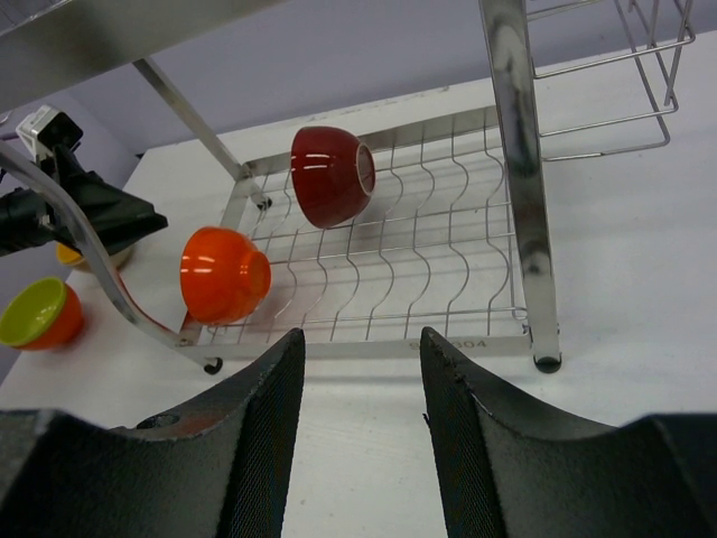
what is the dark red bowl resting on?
the metal wire rack
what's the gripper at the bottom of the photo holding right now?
it isn't holding anything; its jaws are open and empty.
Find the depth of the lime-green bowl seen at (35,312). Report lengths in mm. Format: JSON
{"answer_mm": 678}
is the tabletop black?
no, the tabletop is white.
